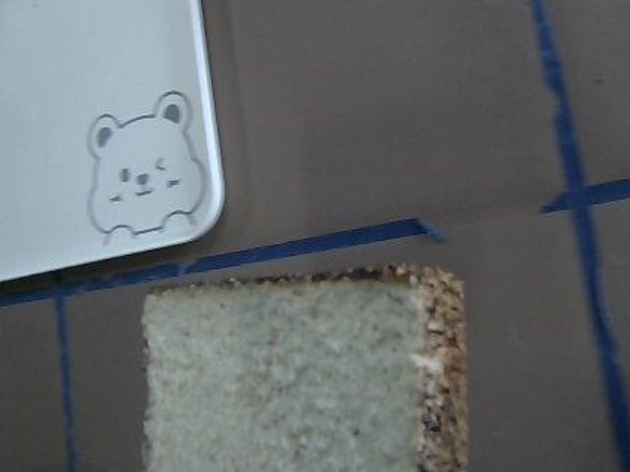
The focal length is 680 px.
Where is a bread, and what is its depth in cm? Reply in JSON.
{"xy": [306, 417], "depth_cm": 15.2}
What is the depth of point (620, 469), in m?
0.338
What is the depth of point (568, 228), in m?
0.361
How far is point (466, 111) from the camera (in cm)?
39.2
